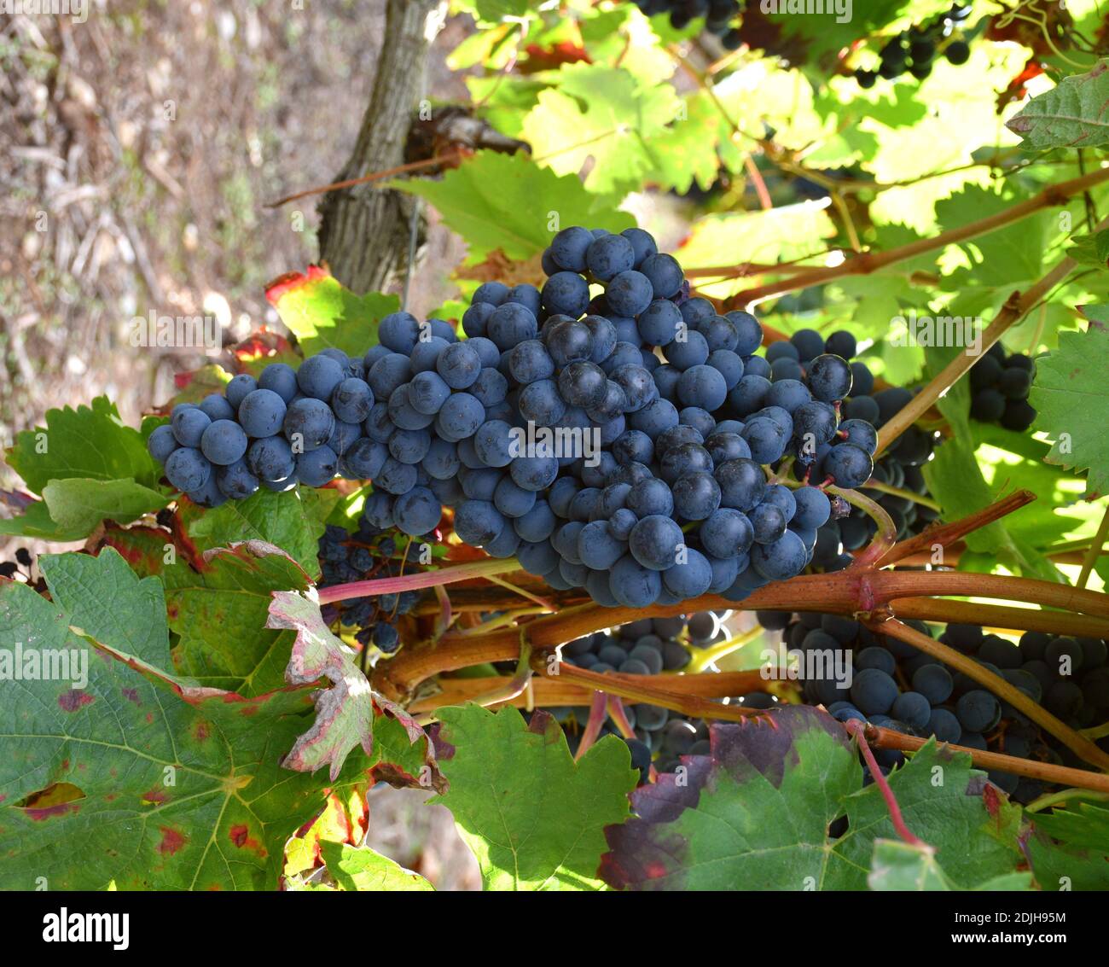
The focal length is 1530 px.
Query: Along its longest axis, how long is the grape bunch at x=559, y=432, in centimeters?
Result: 20cm, roughly.
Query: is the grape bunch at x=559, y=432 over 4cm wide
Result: yes
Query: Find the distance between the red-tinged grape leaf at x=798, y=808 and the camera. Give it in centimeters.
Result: The depth is 41cm.
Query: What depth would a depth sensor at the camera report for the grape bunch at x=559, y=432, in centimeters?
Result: It's about 43cm away.
